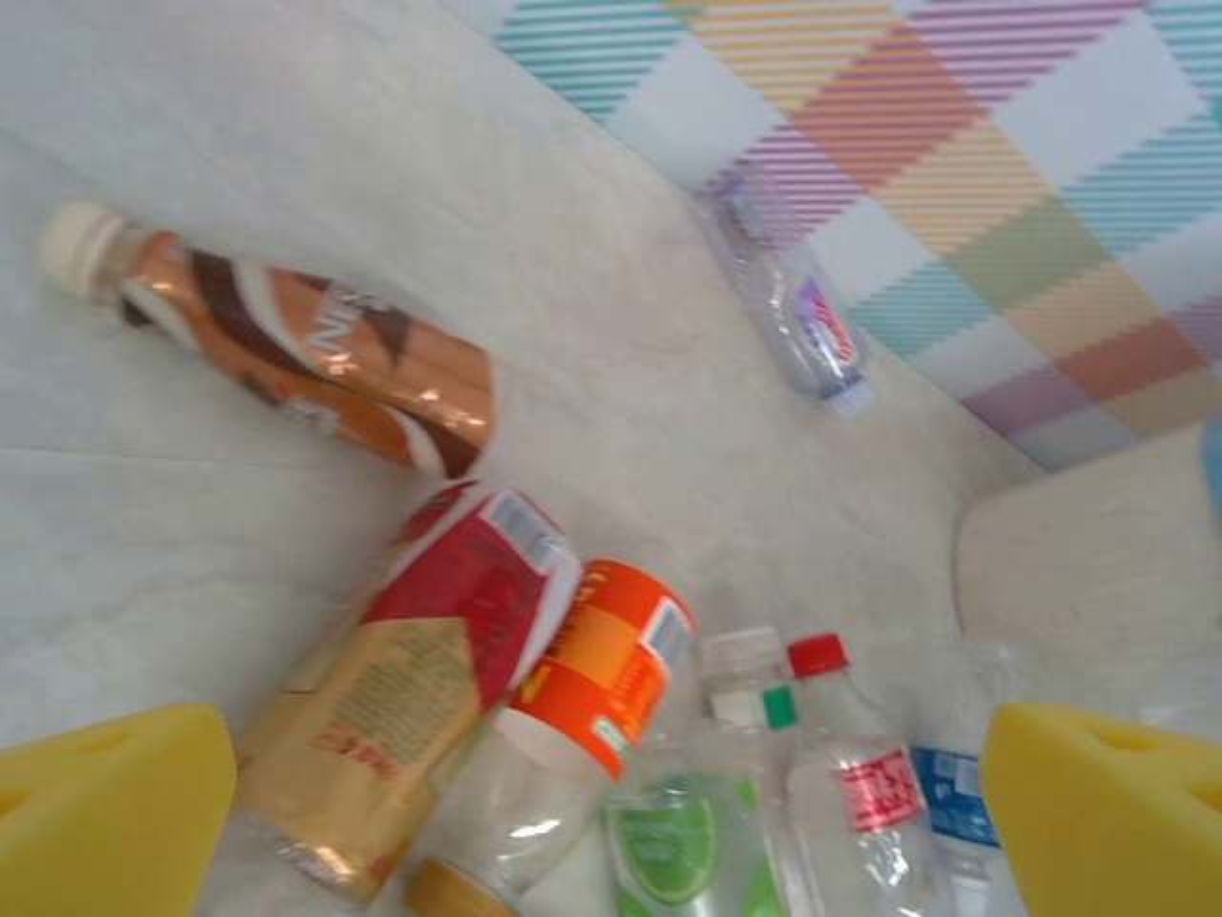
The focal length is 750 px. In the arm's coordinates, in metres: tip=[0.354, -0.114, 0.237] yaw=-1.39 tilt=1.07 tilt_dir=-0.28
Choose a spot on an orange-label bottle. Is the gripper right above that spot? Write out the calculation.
Orange-label bottle: at (596, 671)
Spot straight below the gripper: (192, 795)
Error right in the picture ~ 0.121 m
Error up in the picture ~ 0.043 m
Picture right, in the arm's axes = (cos(yaw), sin(yaw)) = (cos(-1.39), sin(-1.39)) = (0.180, -0.984)
Picture up, in the arm's axes = (-sin(yaw), cos(yaw)) = (0.984, 0.180)
Move = error right * picture right + error up * picture up = 0.121 * (0.180, -0.984) + 0.043 * (0.984, 0.180) = (0.064, -0.111) m
Goal = tip + move = (0.354, -0.114) + (0.064, -0.111) = (0.418, -0.225) m
Distance to move = sqrt(0.064**2 + (-0.111)**2) = 0.128 m
Lined up (within 0.02 m)? 0.128 >= 0.02, so no
